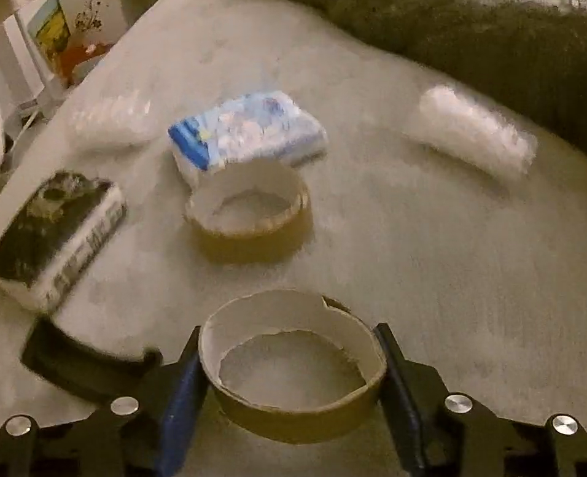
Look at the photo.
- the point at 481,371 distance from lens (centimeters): 11.1
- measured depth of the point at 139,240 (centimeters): 16.4
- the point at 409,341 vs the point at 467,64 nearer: point at 409,341
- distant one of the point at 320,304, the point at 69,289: point at 69,289
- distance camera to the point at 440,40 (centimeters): 22.0
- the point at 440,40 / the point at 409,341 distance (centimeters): 20.6
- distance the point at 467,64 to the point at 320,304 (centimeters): 19.5
